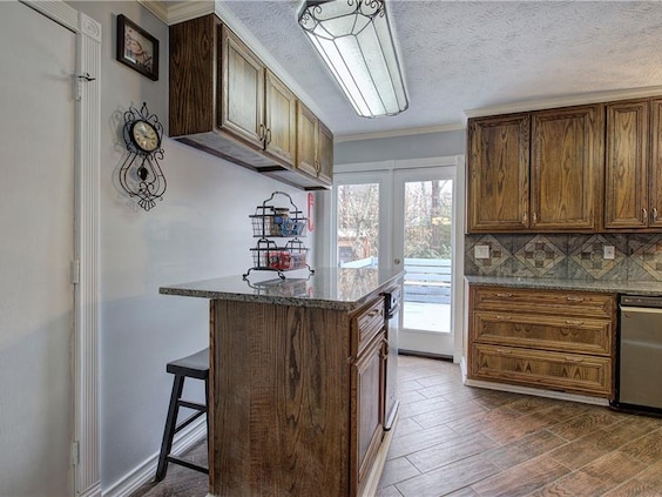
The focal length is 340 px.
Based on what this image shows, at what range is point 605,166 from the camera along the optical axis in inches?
111

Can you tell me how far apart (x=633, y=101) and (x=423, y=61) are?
1834 millimetres

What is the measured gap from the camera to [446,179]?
3.62 m

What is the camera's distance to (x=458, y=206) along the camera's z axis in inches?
140

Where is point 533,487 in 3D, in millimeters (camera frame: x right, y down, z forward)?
(1031, 1213, 1736)

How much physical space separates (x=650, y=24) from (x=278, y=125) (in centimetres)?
226

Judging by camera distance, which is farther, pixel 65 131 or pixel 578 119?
pixel 578 119

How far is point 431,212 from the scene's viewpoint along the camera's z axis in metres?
3.69

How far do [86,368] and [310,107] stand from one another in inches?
97.1

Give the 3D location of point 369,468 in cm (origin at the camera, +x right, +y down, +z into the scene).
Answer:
(19, 108, 167)

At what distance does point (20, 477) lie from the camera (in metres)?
1.26

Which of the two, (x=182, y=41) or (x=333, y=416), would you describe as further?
(x=182, y=41)

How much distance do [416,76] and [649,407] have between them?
2.93m

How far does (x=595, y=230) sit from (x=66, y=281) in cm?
361

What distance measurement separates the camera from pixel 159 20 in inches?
70.7

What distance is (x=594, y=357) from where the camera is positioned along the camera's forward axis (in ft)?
8.53

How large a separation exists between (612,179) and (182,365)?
3.43 m

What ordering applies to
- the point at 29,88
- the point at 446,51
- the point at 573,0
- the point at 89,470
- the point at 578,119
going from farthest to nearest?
the point at 578,119 > the point at 446,51 > the point at 573,0 > the point at 89,470 > the point at 29,88

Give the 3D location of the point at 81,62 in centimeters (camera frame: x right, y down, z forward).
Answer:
(-104, -77, 141)

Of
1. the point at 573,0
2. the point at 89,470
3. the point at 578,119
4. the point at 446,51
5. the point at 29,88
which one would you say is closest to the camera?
the point at 29,88

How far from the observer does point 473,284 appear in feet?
9.58

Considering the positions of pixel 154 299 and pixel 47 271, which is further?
pixel 154 299

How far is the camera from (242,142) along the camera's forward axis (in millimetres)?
2002
